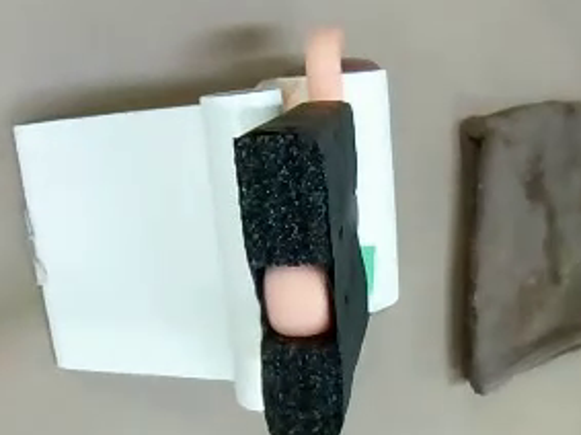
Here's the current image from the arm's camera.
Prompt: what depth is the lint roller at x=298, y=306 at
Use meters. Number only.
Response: 0.178

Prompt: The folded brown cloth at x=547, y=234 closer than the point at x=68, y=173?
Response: No.

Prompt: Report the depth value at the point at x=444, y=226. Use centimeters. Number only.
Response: 41.3

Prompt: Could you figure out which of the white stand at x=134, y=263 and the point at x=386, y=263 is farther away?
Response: point at x=386, y=263

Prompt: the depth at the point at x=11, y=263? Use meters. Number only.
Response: 0.283

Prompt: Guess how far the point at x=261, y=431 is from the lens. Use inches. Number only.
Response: 14.2

